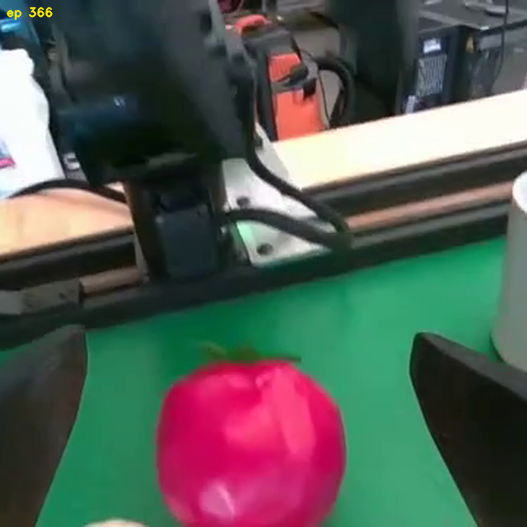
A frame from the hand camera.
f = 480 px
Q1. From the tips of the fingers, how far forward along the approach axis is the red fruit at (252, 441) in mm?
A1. 20mm forward.

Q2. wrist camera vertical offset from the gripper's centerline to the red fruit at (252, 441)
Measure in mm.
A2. 44mm down in the tool frame.

